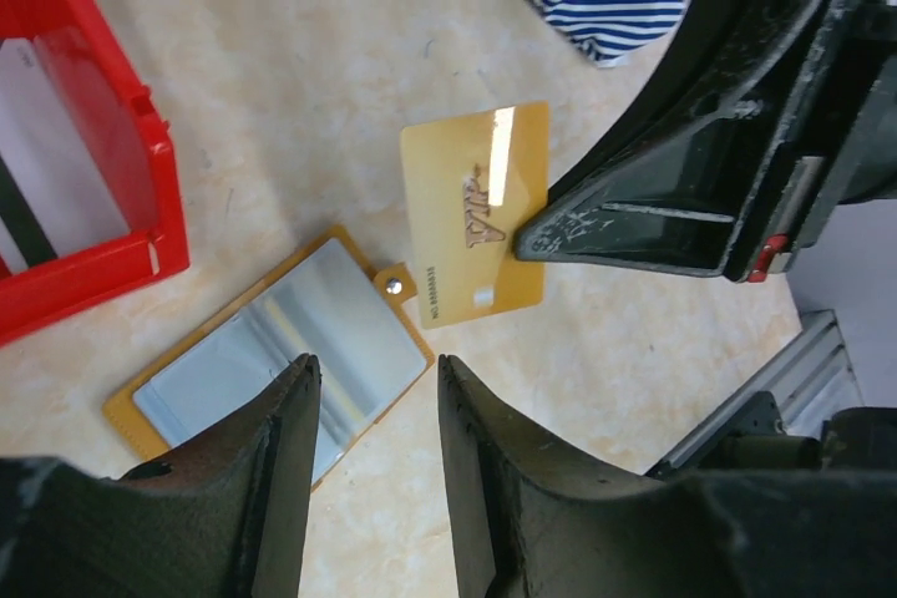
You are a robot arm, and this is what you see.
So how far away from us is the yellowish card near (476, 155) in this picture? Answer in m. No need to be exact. 0.19 m.
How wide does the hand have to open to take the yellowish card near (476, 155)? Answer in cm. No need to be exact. 5 cm.
